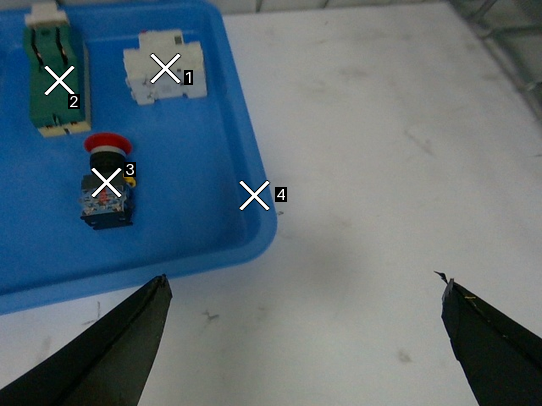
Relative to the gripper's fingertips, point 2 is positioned 0.207 m to the left, 0.016 m up and 0.255 m forward.
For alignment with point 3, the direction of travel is left.
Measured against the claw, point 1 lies left.
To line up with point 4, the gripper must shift left.
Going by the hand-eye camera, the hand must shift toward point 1 up.
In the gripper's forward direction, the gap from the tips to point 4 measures 0.170 m.
